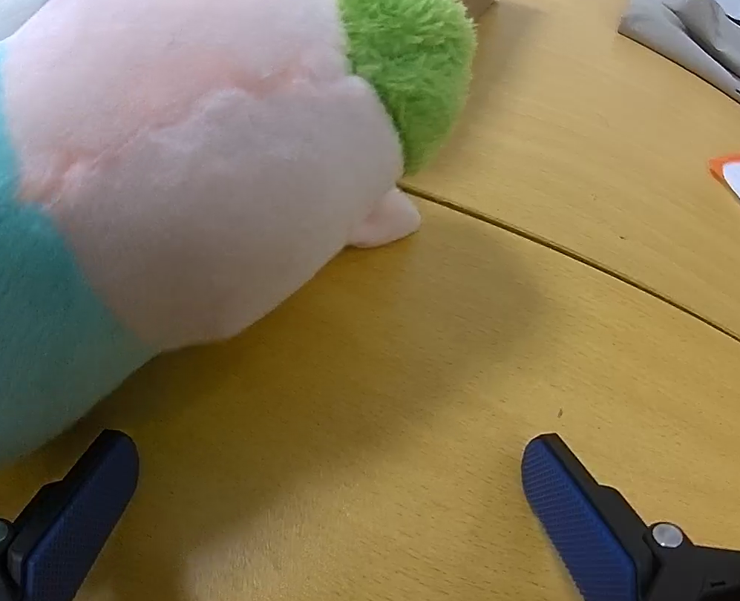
Assess if the spot at (643, 530) is at a larger distance from the camera than the spot at (654, 443). Return JSON.
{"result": false}
Estimate how far from the lens the spot at (591, 373) is. [cm] Return JSON.
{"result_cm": 13.4}
The spot at (300, 432) further away than the spot at (311, 122)? Return JSON.
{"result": true}
What distance separates the spot at (300, 432) from the spot at (203, 431) in cm? Return JSON.
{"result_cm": 2.7}
Could you tell me how far apart the spot at (311, 122) and the spot at (643, 530) really are in cm? Return JSON.
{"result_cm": 9.6}
What is the true 3D distance from the spot at (591, 373) to the spot at (654, 443) in cm? Return JSON.
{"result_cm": 3.3}
From this vantage point, how far off is the spot at (337, 452) in cm? Return JSON.
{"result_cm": 11.5}
How far is the spot at (203, 431) from where the picture was taken in cm? Return JSON.
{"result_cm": 11.4}
